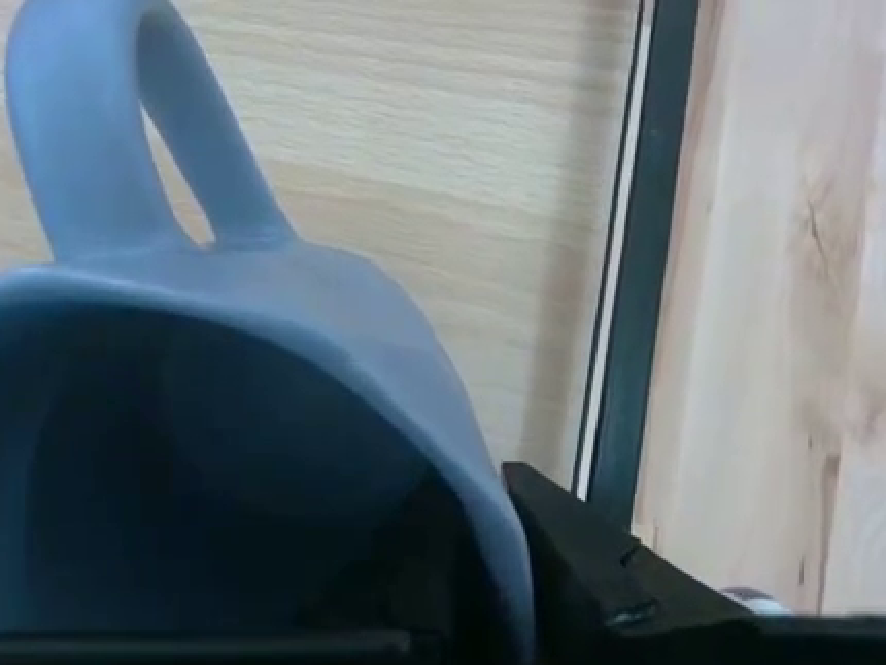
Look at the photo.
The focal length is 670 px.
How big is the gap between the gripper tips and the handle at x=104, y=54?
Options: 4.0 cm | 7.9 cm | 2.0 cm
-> 7.9 cm
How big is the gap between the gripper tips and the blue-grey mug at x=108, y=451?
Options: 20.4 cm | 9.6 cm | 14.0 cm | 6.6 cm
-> 6.6 cm
